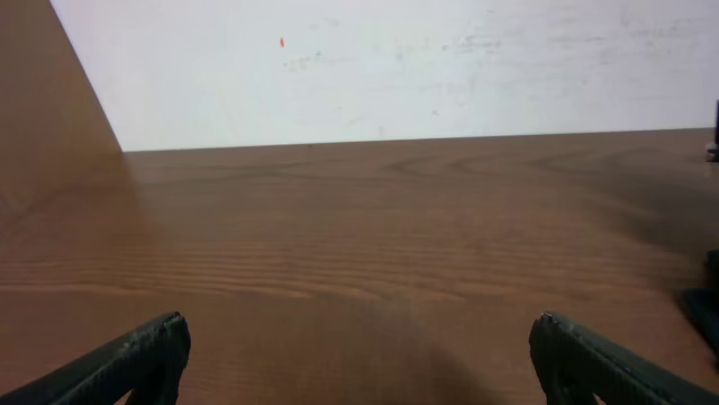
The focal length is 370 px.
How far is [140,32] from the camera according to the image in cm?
56.0

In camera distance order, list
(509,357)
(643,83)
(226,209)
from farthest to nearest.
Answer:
(643,83) → (226,209) → (509,357)

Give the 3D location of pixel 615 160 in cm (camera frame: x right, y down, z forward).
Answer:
(33.9, -5.8, 48.4)

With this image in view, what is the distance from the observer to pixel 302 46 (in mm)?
539

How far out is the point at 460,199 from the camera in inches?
17.27

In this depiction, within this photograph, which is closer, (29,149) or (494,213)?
(494,213)

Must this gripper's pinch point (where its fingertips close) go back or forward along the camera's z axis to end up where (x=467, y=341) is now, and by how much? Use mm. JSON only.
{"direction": "forward", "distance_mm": 180}

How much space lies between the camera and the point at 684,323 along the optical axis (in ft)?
0.887

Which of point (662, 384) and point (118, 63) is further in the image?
point (118, 63)

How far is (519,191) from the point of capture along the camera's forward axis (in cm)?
44.1

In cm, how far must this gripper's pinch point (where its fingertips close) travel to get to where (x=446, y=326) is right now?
21.5

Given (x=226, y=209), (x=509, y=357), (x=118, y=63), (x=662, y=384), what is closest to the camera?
(x=662, y=384)

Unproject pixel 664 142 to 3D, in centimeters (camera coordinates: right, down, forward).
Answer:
(43.0, -8.7, 51.3)

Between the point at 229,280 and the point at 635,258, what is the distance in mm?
382

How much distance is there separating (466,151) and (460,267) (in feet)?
0.830

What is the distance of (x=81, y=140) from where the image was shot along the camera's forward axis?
605 millimetres

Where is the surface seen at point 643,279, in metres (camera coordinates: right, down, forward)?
(0.241, 0.065, 0.309)

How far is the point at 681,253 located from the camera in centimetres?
33.0

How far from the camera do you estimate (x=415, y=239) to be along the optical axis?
38.4 centimetres

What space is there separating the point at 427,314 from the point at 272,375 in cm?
12.9

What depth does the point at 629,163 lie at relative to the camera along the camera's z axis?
1.549 ft

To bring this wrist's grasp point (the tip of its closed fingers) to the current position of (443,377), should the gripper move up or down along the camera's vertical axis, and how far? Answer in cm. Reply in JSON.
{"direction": "down", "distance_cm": 8.7}

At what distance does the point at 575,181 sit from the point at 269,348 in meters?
0.400

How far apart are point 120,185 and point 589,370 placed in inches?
25.58

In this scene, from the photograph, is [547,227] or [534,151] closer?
[547,227]

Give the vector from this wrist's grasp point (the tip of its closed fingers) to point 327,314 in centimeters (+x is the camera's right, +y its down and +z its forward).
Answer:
(-2.8, 6.0, 21.4)

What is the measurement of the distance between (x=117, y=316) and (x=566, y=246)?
427mm
